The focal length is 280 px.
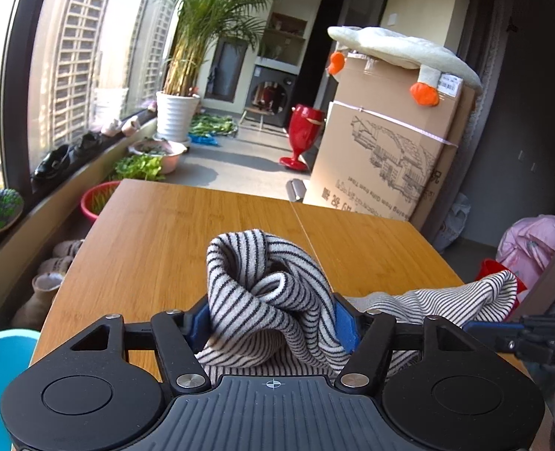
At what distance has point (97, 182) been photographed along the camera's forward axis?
112.1 centimetres

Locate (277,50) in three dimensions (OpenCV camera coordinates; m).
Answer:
(0.011, -2.576, 3.526)

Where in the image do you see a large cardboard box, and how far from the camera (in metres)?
(386, 143), 0.826 metres

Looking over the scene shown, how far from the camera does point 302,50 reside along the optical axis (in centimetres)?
350.3

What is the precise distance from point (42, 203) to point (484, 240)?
2.855m

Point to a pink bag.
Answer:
(531, 248)

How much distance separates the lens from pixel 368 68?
32.84 inches

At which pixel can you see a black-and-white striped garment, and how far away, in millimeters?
[271,285], 137 millimeters

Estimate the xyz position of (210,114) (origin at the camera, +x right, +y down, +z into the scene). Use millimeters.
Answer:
(-843, -1405, 3267)

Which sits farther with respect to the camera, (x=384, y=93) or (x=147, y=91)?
(x=147, y=91)

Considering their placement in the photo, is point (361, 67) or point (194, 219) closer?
point (194, 219)

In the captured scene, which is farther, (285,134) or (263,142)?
(285,134)

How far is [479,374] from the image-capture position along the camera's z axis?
51mm

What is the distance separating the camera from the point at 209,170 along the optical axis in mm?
1807

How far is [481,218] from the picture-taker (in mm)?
1799

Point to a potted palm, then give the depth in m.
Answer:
(178, 110), 1.738 m

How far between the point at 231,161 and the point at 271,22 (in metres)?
2.826

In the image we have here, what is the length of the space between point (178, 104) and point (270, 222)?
1.706 meters

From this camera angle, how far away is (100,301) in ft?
0.631

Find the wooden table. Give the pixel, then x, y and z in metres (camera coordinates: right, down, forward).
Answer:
(167, 232), at (-0.124, 0.007, 0.299)

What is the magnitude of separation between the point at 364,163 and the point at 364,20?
328.1 cm

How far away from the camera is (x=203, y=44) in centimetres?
164.7
